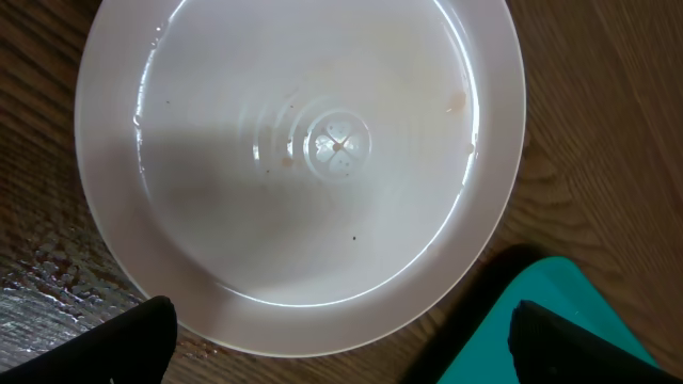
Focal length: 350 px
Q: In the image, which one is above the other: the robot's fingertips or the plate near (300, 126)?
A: In the image, the plate near (300, 126) is above the robot's fingertips.
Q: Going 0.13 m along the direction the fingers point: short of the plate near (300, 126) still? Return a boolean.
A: false
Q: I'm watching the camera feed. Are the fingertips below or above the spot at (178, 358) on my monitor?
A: The fingertips appear above the spot at (178, 358) in the picture.
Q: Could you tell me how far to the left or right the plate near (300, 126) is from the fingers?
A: Best guess: 0.7 in left.
